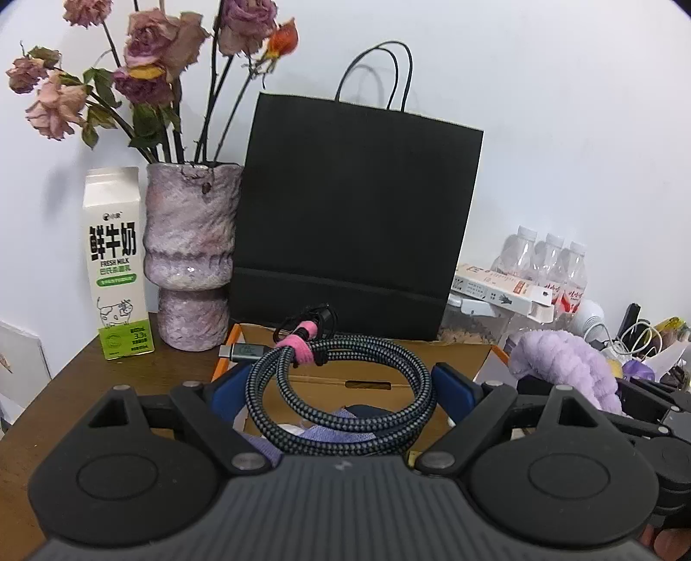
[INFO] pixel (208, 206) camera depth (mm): 331
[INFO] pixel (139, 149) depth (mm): 298
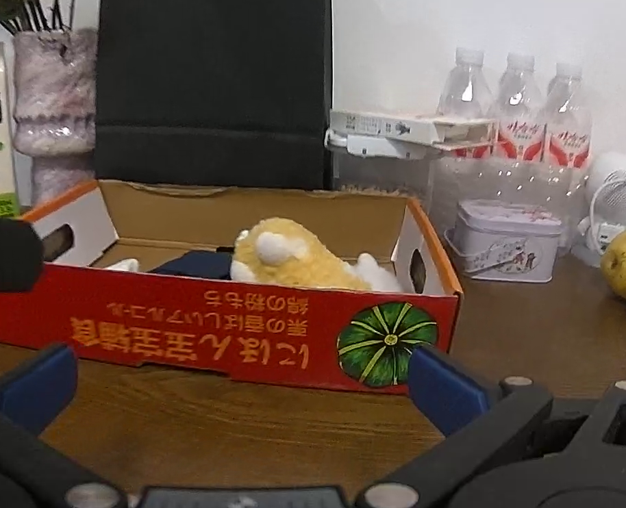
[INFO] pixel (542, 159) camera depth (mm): 535
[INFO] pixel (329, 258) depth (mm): 327
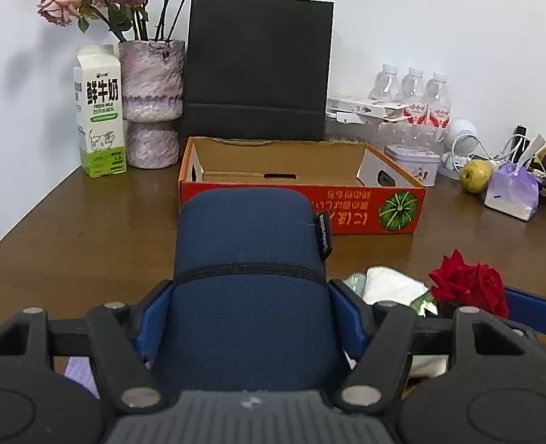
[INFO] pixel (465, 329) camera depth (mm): 86
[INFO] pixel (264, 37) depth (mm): 605
